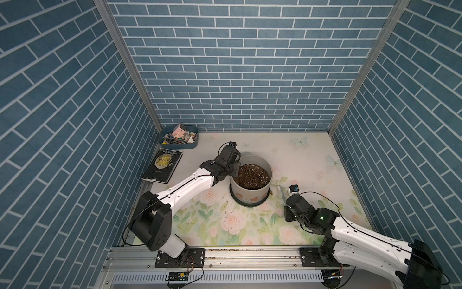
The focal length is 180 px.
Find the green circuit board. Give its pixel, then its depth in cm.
(174, 276), 73.3 cm
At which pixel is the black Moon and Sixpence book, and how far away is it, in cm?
(161, 168), 101.8 cm
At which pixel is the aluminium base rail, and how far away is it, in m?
(222, 268), 0.731 m
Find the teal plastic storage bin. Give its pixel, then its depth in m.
(190, 140), 1.116 m
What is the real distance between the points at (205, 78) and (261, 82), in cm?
31.0
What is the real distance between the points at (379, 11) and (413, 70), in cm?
29.8
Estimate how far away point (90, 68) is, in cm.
66.8
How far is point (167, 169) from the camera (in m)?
1.015
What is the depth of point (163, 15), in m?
0.754
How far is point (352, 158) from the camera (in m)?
1.047
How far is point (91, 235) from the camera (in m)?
0.667
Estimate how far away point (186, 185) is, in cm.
51.6
